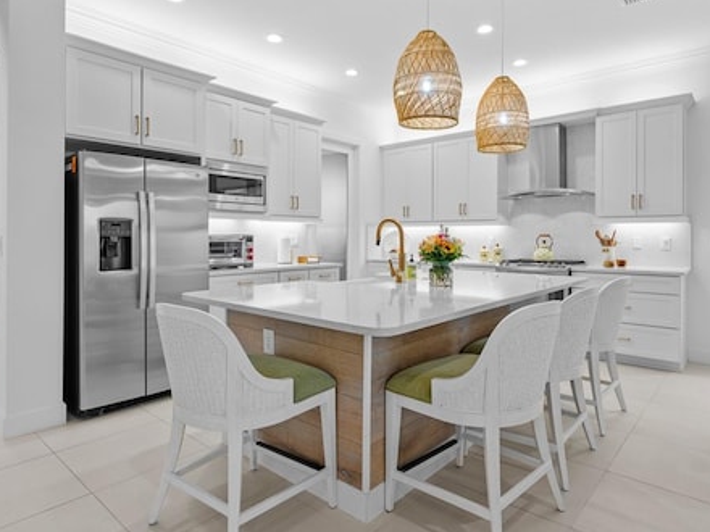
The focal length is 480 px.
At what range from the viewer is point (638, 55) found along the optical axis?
483 centimetres

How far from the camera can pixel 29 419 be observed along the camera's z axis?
3.07m

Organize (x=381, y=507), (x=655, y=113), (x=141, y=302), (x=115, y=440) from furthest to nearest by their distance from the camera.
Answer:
(x=655, y=113), (x=141, y=302), (x=115, y=440), (x=381, y=507)

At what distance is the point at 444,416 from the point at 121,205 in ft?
8.69

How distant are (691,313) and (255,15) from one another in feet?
16.4

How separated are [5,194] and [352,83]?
3.96 meters

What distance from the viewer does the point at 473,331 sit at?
2.85 metres

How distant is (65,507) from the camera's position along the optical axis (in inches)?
88.3

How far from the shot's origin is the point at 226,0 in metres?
3.82

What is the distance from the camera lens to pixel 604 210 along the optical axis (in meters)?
4.95

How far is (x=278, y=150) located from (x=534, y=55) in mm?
2866

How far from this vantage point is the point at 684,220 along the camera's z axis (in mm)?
4650

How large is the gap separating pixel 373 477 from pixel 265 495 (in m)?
0.56

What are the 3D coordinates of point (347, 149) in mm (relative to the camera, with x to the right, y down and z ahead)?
(-93, -1603, 6553)

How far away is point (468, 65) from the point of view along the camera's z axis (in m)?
5.21

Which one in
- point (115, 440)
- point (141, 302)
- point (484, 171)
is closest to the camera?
point (115, 440)

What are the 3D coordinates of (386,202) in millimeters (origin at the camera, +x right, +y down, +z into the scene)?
(458, -920, 6900)

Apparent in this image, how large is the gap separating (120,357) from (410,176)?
4359 millimetres

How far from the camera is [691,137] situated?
15.5ft

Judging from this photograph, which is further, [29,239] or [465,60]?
[465,60]

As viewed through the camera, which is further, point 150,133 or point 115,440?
point 150,133

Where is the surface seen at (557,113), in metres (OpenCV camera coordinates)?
(2.38, -1.79, 5.55)

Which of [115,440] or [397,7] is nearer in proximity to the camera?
[115,440]
